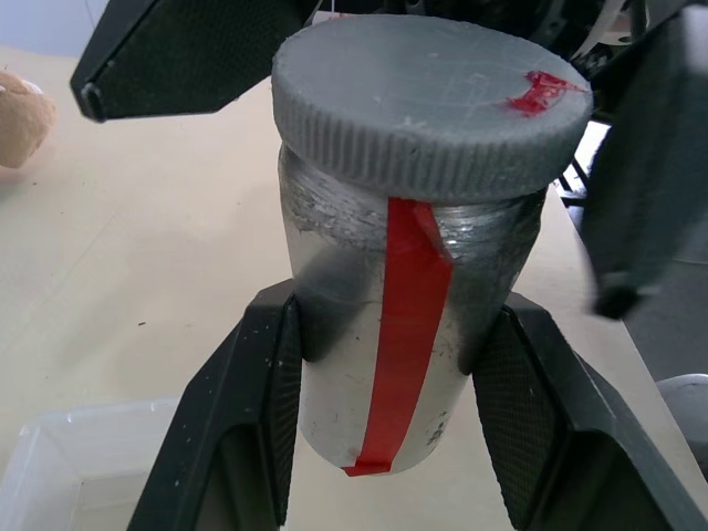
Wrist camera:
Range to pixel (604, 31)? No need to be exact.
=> 10 centimetres
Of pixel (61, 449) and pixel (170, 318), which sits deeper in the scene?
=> pixel (170, 318)
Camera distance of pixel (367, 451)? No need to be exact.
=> 10 centimetres
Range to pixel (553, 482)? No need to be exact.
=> 6 centimetres
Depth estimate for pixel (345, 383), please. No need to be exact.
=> 8 centimetres
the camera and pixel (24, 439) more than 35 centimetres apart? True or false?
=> false
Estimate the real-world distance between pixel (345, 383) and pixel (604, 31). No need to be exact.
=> 10 centimetres
